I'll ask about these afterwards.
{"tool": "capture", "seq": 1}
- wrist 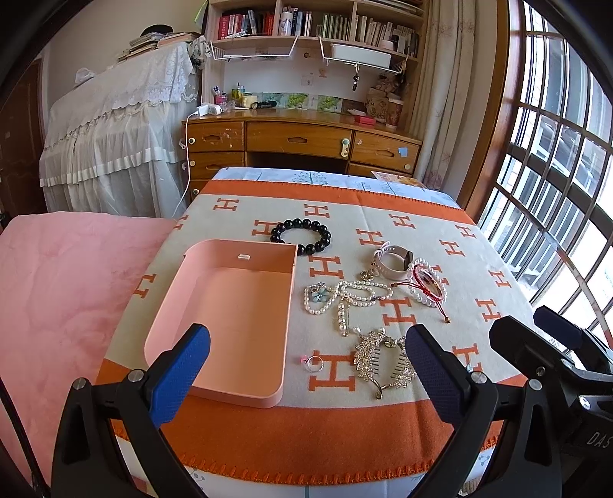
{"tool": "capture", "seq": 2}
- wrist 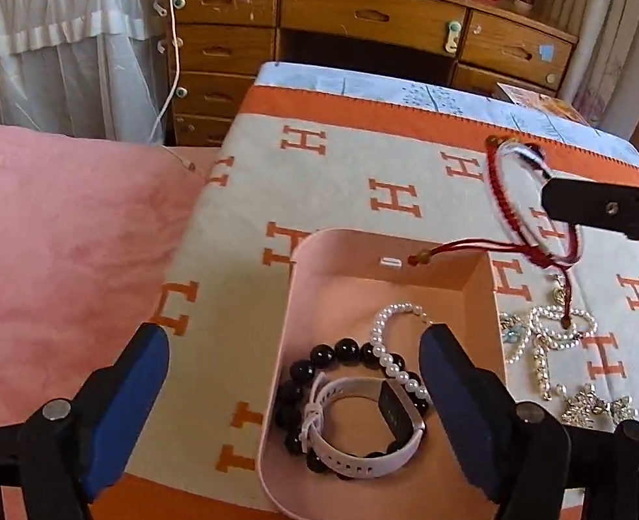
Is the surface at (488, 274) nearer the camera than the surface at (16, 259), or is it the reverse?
Going with the surface at (488, 274).
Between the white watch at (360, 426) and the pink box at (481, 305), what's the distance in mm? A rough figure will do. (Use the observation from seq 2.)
My estimate is 110 mm.
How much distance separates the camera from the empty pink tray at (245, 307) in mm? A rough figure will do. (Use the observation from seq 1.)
Maybe 262 mm.
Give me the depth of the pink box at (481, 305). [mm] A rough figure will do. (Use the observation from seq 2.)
I'd say 251 mm.
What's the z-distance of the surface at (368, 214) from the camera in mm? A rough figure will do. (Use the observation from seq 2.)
340 mm from the camera.
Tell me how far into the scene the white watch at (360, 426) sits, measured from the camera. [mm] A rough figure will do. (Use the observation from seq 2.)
Close to 220 mm.
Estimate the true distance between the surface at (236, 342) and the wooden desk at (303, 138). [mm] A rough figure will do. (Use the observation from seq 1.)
My estimate is 989 mm.
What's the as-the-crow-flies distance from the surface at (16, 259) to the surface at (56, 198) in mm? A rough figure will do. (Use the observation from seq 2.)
117 mm or so.
